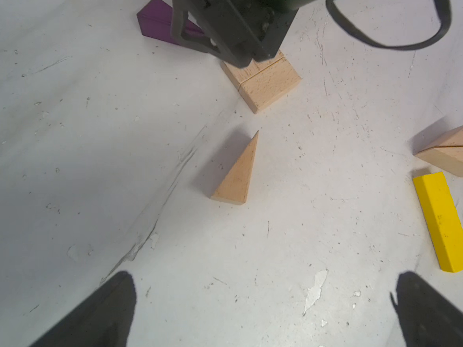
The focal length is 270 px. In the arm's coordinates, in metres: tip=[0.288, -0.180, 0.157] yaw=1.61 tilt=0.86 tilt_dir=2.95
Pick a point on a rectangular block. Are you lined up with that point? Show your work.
Rectangular block: at (438, 208)
Where the gripper would land, going straight down: (226, 263)
Gap right in the picture ≈ 0.211 m
Gap up in the picture ≈ 0.046 m
Picture right, in the arm's axes = (cos(yaw), sin(yaw)) = (cos(1.61), sin(1.61)) = (-0.039, 0.999)
Picture up, in the arm's axes = (-sin(yaw), cos(yaw)) = (-0.999, -0.039)
Move = gap right × picture right + gap up × picture up = 0.211 × (-0.039, 0.999) + 0.046 × (-0.999, -0.039) = (-0.054, 0.209) m
New position = tip + move = (0.288, -0.180) + (-0.054, 0.209) = (0.234, 0.029) m
Distance to move = √((-0.054)² + 0.209²) = 0.216 m
Lined up (within 0.02 m)? 0.216 ≥ 0.02, so no
